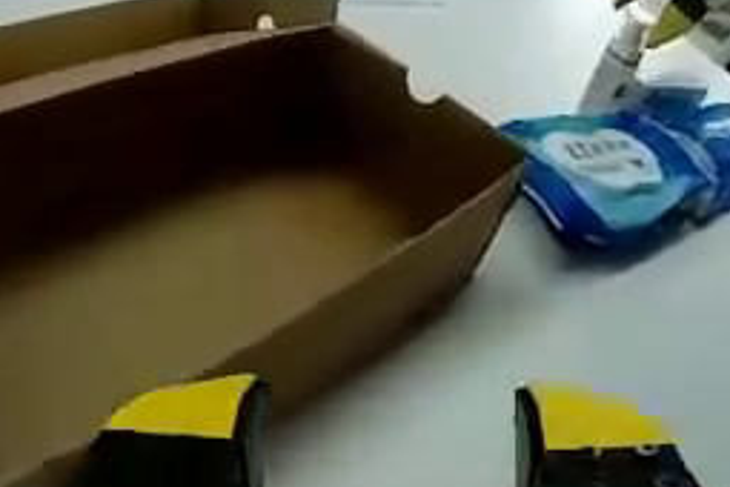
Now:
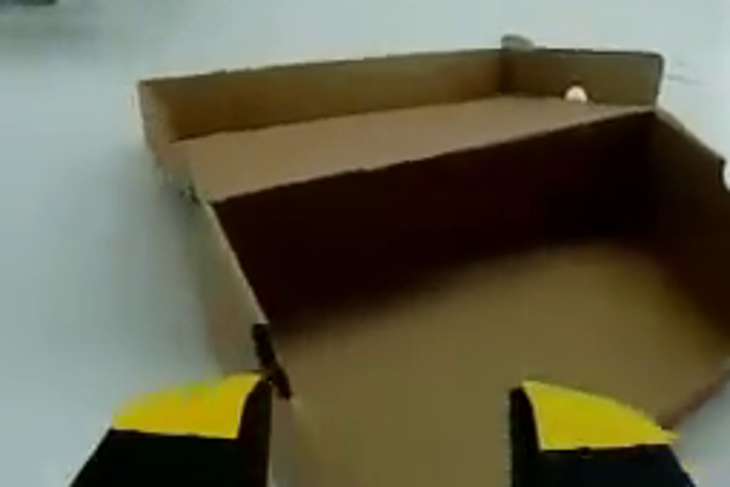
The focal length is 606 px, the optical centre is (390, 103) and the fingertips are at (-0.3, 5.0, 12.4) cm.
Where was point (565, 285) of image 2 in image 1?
[250, 216]
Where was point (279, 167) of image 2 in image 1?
out of view
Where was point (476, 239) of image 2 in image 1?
[150, 179]
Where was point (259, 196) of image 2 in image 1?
out of view
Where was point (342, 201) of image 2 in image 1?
out of view
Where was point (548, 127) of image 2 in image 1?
[203, 52]
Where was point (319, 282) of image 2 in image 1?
out of view
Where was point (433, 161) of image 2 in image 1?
[69, 98]
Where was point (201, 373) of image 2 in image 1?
out of view
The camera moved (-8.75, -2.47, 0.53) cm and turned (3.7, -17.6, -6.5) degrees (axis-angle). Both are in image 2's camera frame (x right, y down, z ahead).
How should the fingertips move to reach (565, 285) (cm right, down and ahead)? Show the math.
Same point in image 1: (250, 216)
Lens distortion: too large to triangulate
Depth by eye: about 34.2 cm
Right of the camera: about 10.5 cm
Down from the camera: about 10.9 cm
Offset = (right, down, depth) - fingertips = (10.5, 10.9, 34.2) - (-0.3, 5.0, 12.4) = (10.8, 5.9, 21.8) cm
Between the fingers? no
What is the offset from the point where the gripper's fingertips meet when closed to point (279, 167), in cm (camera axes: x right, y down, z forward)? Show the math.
Same point in image 1: out of view, so can't triangulate
Depth by eye: about 27.7 cm
Right of the camera = (x - centre x) * depth / focal length = (279 - 390) * 27.7 / 606 = -5.1 cm
Down from the camera = (y - centre y) * depth / focal length = (167 - 103) * 27.7 / 606 = 2.9 cm
Offset = (right, down, depth) - fingertips = (-5.1, 2.9, 27.7) - (-0.3, 5.0, 12.4) = (-4.8, -2.1, 15.3) cm
Between the fingers? no
